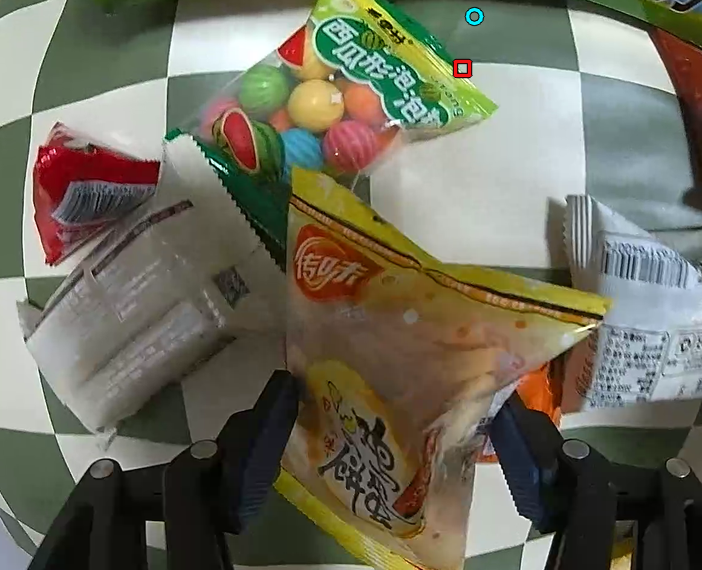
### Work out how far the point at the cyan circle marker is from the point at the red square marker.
0.023 m

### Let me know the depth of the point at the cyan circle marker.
0.098 m

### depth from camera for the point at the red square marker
0.102 m

